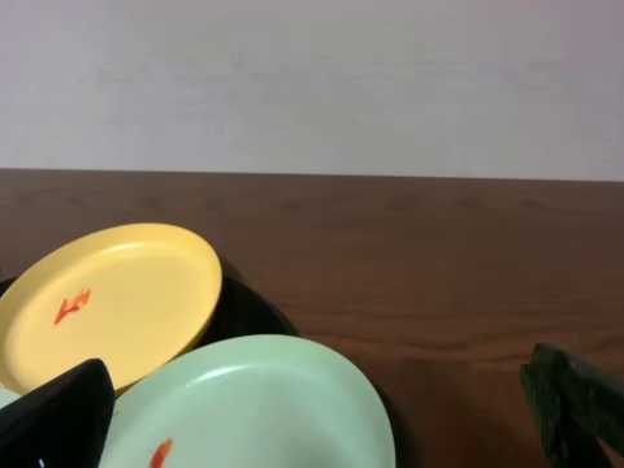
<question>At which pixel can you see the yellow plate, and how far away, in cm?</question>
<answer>column 104, row 306, 36 centimetres</answer>
